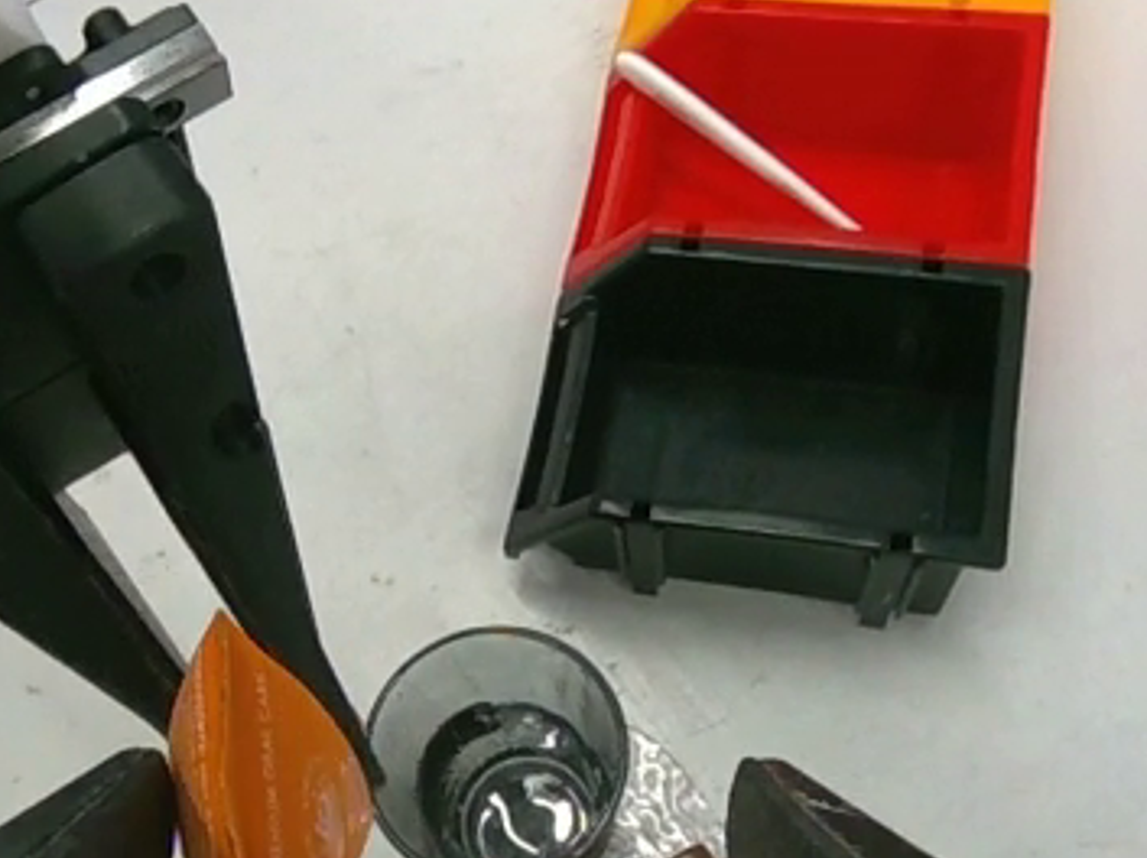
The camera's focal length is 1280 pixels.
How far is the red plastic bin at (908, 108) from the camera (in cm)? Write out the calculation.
Actual size ~ 17.6 cm
Opposite edges: (599, 143), (1038, 143)
Size in pixels = 1038 - 599 = 439 px
Distance from the camera = focal length * actual size / size in pixels = 1280 * 17.6 / 439 = 51.3 cm
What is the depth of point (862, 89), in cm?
54.2
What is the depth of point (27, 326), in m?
0.172
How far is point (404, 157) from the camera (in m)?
0.621
